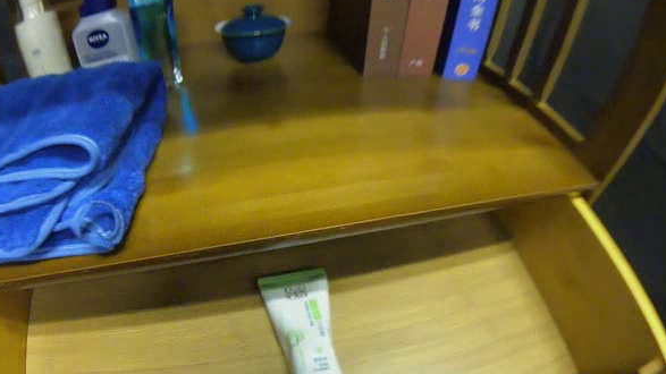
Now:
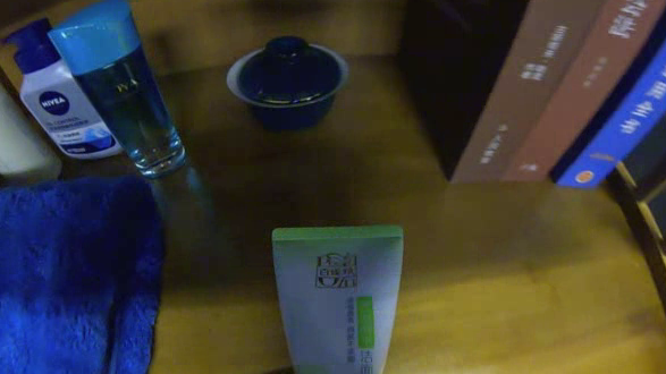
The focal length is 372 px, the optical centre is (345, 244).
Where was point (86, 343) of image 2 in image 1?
[122, 109]
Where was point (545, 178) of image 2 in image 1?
[432, 72]
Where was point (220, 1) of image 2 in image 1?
out of view
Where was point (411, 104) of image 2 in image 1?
[335, 51]
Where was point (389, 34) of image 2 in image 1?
[320, 15]
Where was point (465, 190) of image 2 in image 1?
[376, 82]
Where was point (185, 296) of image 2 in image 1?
[181, 134]
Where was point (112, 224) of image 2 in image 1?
[147, 74]
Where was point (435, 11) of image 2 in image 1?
out of view
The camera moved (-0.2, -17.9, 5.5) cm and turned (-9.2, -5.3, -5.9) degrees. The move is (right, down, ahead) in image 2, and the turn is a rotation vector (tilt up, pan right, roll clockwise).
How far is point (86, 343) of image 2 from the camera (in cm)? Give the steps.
Match in image 1: (122, 109)
Lens distortion: too large to triangulate
Depth by eye ≈ 11.8 cm
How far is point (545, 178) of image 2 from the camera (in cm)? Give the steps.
Match in image 1: (432, 72)
Lens distortion: too large to triangulate
Depth by eye ≈ 23.4 cm
